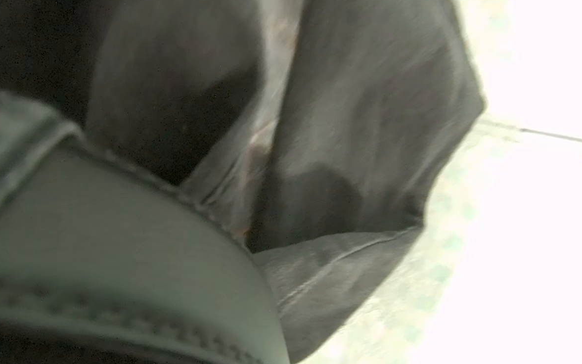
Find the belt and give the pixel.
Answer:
(111, 249)

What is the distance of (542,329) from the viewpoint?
503 millimetres

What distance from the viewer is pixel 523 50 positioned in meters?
0.443

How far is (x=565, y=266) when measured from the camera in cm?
51.5

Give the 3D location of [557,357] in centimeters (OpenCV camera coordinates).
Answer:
(39.5, 24.7, 48.2)

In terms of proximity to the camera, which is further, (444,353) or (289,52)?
(444,353)

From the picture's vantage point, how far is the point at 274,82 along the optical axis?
0.534 ft

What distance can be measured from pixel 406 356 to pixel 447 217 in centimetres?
21.8

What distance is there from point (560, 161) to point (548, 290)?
19.9 cm

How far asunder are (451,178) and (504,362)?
0.338 metres

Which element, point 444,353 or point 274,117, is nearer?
point 274,117

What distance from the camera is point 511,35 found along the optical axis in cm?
38.9

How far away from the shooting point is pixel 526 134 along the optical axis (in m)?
0.589

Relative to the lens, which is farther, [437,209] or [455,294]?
[455,294]

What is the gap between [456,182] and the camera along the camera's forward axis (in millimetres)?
410

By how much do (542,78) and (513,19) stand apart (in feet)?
0.544

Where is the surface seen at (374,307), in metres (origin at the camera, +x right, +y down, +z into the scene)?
(0.087, 0.124, 0.338)

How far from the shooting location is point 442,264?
0.480 m
